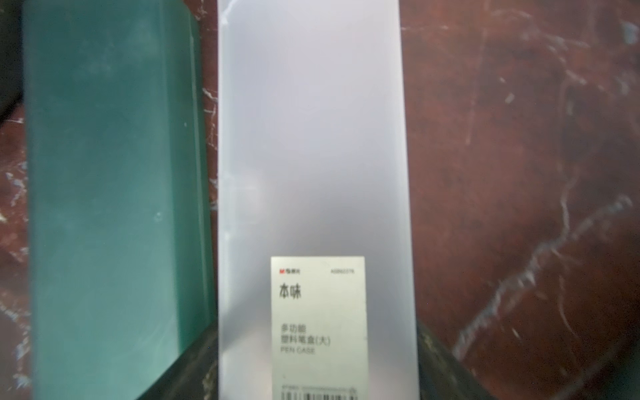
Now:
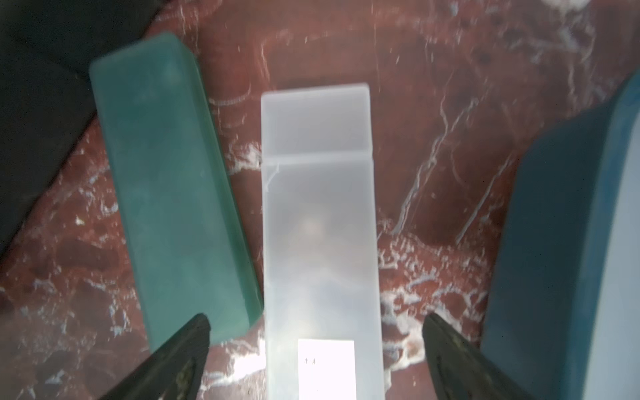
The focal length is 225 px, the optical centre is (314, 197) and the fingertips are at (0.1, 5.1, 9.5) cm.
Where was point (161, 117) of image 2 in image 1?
[114, 107]
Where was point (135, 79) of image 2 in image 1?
[87, 37]
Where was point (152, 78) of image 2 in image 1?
[112, 42]
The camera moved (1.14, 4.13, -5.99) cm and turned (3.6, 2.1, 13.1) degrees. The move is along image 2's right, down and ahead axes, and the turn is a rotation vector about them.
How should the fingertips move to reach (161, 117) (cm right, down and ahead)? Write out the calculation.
In image 1: (114, 107)
Lens distortion: small
With the camera's turn undone = (114, 107) rotated by (-3.6, -2.1, -13.1) degrees = (88, 169)
Shift in x = 88 - 161 = -73 px
Pixels from centre = 88 - 314 = -226 px
Depth = (focal length · move right - pixels from centre · move ahead) / shift = (225 · 1.14 - (-226) · (-5.99)) / (-73) = (256.5 - 1353.74) / (-73) = -1097.24 / (-73) = 15.0 cm
Right of the camera ≈ -10.2 cm
Down from the camera ≈ -4.9 cm
From the fingertips = (right, down, depth) - fingertips = (-10.2, -4.9, 15.0) - (0.1, 5.1, 9.5) = (-10.3, -10.0, 5.5) cm
Would the fingertips close on that exact spot? no
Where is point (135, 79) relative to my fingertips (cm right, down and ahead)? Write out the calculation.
In image 1: (87, 37)
Lens distortion: small
With the camera's turn undone = (87, 37) rotated by (-3.6, -2.1, -13.1) degrees = (49, 107)
Shift in x = 49 - 135 = -86 px
Pixels from centre = 49 - 314 = -265 px
Depth = (focal length · move right - pixels from centre · move ahead) / shift = (225 · 1.14 - (-265) · (-5.99)) / (-86) = (256.5 - 1587.35) / (-86) = -1330.85 / (-86) = 15.5 cm
Right of the camera ≈ -12.3 cm
Down from the camera ≈ -7.6 cm
From the fingertips = (right, down, depth) - fingertips = (-12.3, -7.6, 15.5) - (0.1, 5.1, 9.5) = (-12.4, -12.7, 6.0) cm
Would the fingertips close on that exact spot? no
